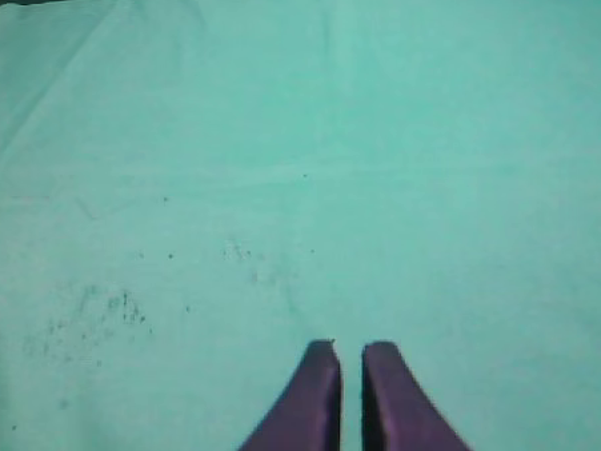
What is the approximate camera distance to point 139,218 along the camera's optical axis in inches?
15.68

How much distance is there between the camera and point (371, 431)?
0.095m

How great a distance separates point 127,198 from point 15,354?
119mm

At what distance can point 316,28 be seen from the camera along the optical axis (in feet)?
1.826

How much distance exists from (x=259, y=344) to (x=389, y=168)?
0.465 feet

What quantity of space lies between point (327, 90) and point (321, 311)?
0.213 m

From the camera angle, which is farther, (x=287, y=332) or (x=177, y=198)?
(x=177, y=198)

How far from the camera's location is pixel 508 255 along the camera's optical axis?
1.044 feet

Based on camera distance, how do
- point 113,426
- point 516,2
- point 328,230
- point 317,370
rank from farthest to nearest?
point 516,2 → point 328,230 → point 113,426 → point 317,370

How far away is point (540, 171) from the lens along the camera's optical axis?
0.361 meters

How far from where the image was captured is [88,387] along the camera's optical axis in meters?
0.307

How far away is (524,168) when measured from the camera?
0.366 m

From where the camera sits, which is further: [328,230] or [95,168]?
[95,168]

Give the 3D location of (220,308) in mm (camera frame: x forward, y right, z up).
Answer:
(329, -39, -41)

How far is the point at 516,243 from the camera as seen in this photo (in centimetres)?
32.3

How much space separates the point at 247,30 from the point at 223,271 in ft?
0.995

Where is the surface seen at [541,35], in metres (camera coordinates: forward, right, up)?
(0.478, 0.182, 0.143)

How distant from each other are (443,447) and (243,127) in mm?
391

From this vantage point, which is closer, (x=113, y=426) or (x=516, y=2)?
(x=113, y=426)

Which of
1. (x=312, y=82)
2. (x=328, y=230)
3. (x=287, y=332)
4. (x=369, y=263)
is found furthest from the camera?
(x=312, y=82)

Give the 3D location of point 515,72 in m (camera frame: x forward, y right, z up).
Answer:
(0.446, 0.150, 0.107)

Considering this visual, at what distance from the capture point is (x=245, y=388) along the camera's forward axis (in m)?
0.289

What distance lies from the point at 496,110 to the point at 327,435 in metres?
0.367
